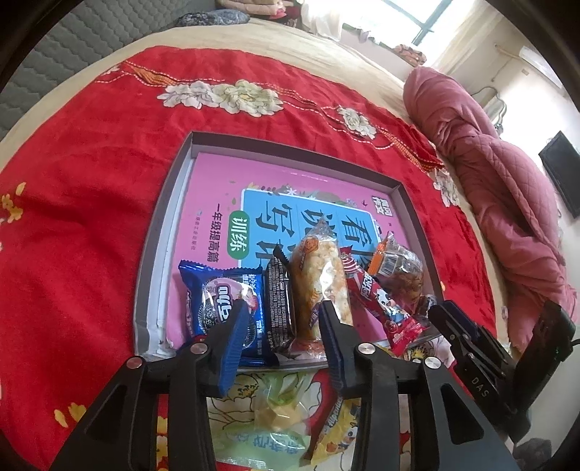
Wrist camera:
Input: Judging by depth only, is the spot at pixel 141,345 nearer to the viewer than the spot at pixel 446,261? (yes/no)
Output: Yes
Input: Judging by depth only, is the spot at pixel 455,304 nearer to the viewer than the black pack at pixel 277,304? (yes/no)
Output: No
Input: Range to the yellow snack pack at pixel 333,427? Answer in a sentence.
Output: The image puts the yellow snack pack at pixel 333,427 at a depth of 13.1 centimeters.
